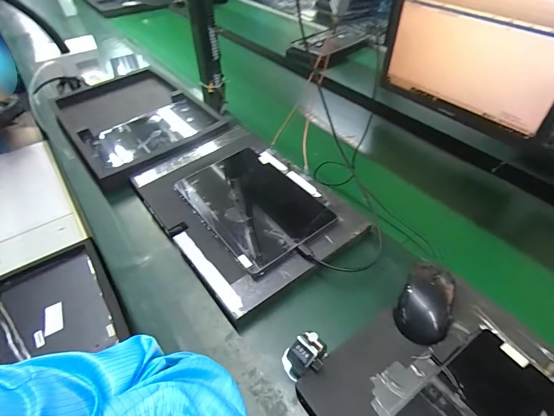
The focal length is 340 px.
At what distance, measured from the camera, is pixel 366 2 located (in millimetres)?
1362

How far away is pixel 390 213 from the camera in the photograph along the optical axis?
0.575 meters

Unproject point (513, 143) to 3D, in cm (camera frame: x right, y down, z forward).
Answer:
(47.0, -12.9, 68.0)

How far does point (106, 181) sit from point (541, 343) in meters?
0.701

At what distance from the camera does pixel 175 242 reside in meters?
0.539

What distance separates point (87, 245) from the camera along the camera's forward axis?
0.673m

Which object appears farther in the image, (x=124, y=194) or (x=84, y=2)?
(x=84, y=2)

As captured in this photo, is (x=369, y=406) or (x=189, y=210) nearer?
(x=369, y=406)

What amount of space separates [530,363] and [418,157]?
507 millimetres

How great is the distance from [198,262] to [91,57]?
709mm

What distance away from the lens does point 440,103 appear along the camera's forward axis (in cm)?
72.9

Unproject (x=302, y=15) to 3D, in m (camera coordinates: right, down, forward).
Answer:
(0.106, -0.789, 1.407)

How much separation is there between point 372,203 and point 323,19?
115.4 centimetres

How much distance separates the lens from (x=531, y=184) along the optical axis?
656 millimetres

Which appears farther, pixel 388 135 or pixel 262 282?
pixel 388 135

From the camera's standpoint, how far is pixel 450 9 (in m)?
0.639

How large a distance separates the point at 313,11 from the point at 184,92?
2.767ft

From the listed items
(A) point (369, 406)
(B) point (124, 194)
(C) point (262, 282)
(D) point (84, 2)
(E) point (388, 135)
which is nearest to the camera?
(A) point (369, 406)

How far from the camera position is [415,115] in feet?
2.609

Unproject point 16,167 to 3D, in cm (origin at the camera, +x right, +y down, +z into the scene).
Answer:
(-66.7, -10.3, 87.6)

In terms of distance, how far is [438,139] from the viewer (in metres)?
0.772

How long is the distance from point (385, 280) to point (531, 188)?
0.400m

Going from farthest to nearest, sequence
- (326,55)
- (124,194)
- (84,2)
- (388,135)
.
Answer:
1. (84,2)
2. (326,55)
3. (388,135)
4. (124,194)
